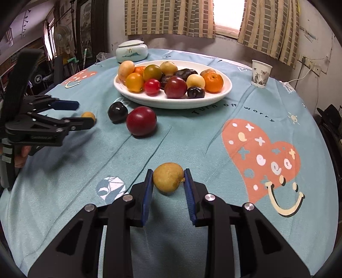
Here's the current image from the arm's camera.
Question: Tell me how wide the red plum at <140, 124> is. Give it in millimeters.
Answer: A grasp on the red plum at <140, 124> requires a jaw opening of about 40 mm.

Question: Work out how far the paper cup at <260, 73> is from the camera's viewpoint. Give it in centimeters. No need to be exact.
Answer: In this image, the depth of the paper cup at <260, 73> is roughly 29 cm.

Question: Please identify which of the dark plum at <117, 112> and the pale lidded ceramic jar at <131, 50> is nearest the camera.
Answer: Of the dark plum at <117, 112> and the pale lidded ceramic jar at <131, 50>, the shallower in depth is the dark plum.

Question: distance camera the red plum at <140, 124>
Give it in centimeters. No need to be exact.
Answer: In camera coordinates, the red plum at <140, 124> has a depth of 16 cm.

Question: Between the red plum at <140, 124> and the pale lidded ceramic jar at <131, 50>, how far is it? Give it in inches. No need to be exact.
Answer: A string stretched from the pale lidded ceramic jar at <131, 50> to the red plum at <140, 124> would measure 16 in.

